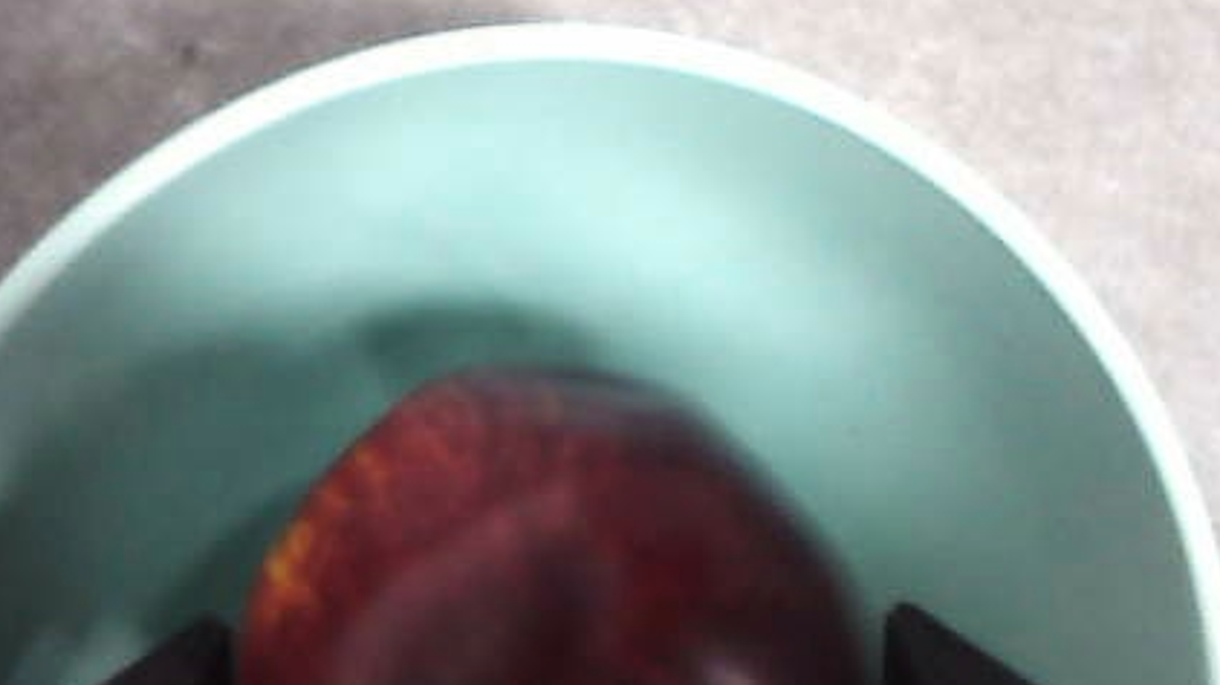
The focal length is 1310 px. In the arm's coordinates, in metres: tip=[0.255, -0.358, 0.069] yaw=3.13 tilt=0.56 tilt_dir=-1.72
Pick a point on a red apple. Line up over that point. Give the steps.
Red apple: pixel (550, 671)
Going straight down, the gripper lands at: (573, 649)
Gap right in the image ≈ -0.004 m
Gap up in the image ≈ 0.000 m
Image right, in the arm's axes = (cos(yaw), sin(yaw)) = (cos(3.13), sin(3.13)) = (-1.000, 0.012)
Image up, in the arm's axes = (-sin(yaw), cos(yaw)) = (-0.012, -1.000)
Move = gap right × image right + gap up × image up = -0.004 × (-1.000, 0.012) + 0.000 × (-0.012, -1.000) = (0.004, 0.000) m
New position = tip + move = (0.255, -0.358) + (0.004, 0.000) = (0.259, -0.358) m
Distance to move = √(0.004² + 0.000²) = 0.004 m
Lined up to begin with (within 0.02 m)? 0.004 < 0.02, so yes
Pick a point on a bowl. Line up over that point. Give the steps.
Bowl: pixel (666, 209)
Going straight down, the gripper lands at: (573, 649)
Gap right in the image ≈ 0.012 m
Gap up in the image ≈ 0.047 m
Image right, in the arm's axes = (cos(yaw), sin(yaw)) = (cos(3.13), sin(3.13)) = (-1.000, 0.012)
Image up, in the arm's axes = (-sin(yaw), cos(yaw)) = (-0.012, -1.000)
Move = gap right × image right + gap up × image up = 0.012 × (-1.000, 0.012) + 0.047 × (-0.012, -1.000) = (-0.013, -0.047) m
New position = tip + move = (0.255, -0.358) + (-0.013, -0.047) = (0.242, -0.405) m
Distance to move = √((-0.013)² + (-0.047)²) = 0.049 m
Lined up to begin with (within 0.02 m)? 0.049 ≥ 0.02, so no
